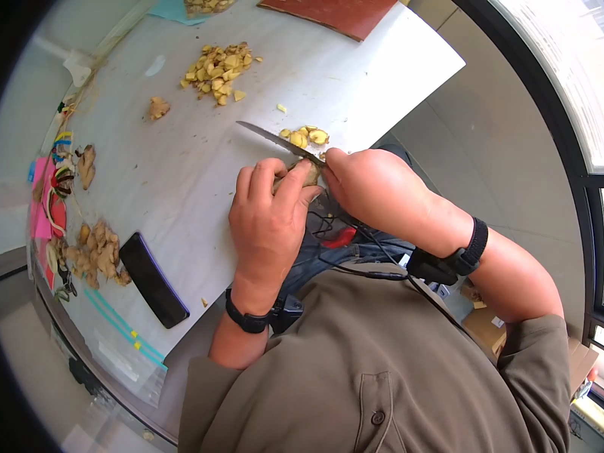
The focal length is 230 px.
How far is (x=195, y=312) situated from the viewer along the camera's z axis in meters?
0.34

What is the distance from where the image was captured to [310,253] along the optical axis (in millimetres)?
547

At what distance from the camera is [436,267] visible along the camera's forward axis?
9.31 inches

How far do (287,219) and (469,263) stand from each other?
200 millimetres

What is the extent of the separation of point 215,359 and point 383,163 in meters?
0.37

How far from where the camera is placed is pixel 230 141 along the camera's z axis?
30.0 centimetres

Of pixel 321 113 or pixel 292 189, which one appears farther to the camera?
pixel 321 113

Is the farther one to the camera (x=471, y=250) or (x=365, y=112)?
(x=365, y=112)

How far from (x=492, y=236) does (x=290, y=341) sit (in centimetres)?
28.1

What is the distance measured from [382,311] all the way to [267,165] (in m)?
0.22

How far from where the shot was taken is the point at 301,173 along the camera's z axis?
0.25 metres

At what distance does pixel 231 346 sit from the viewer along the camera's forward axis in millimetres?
306

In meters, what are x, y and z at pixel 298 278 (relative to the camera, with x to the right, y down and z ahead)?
(-0.010, 0.116, 0.514)

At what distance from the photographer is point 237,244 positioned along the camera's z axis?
27.0 centimetres

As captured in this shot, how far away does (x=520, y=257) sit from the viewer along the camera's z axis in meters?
0.17

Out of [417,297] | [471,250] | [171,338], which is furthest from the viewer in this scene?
[171,338]

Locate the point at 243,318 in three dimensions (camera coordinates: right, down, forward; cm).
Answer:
(-8.3, 12.4, 29.2)

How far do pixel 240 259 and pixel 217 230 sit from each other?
71 mm

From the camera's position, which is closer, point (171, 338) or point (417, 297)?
point (417, 297)

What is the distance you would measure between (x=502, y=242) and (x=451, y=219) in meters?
0.08

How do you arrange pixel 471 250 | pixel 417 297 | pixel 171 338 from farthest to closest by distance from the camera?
pixel 171 338 > pixel 417 297 > pixel 471 250

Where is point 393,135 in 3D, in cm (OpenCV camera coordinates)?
(42.6, -43.8, 98.5)

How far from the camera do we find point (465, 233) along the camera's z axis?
0.19 m
